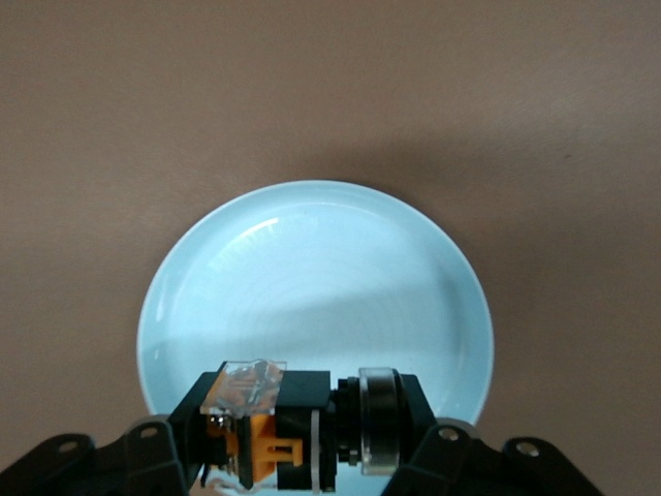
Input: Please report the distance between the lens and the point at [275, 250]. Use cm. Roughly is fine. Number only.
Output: 21
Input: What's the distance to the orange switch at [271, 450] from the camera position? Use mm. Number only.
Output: 124
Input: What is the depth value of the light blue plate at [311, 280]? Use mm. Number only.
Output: 217
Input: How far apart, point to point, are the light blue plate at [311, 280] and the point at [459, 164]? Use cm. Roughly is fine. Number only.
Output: 10
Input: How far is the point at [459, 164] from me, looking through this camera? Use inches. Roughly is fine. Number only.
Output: 8
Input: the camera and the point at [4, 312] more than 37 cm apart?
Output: no
